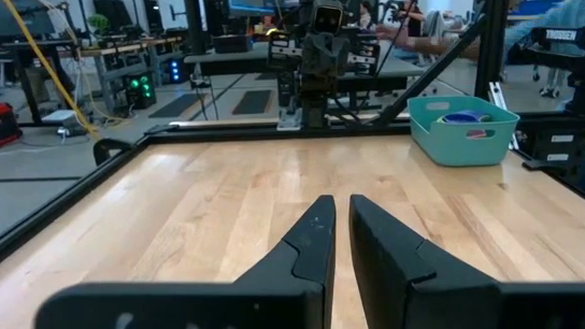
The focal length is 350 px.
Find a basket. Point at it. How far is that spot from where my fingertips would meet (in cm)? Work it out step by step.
Where the fingertips would meet: pixel (342, 216), depth ≈ 11.0 cm
Basket: pixel (454, 148), depth ≈ 56.6 cm
Forward = object depth - fingertip depth = 56.6 - 11.0 = 45.6 cm
Right of the fingertips ≈ 22.4 cm
Down from the fingertips ≈ -3.0 cm
Distance = sqrt(forward^2 + right^2 + down^2) = sqrt(45.6^2 + 22.4^2 + (-3.0)^2) = 50.9 cm
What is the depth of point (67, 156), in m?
3.15
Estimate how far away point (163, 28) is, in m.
5.10
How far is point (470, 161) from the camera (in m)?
0.57
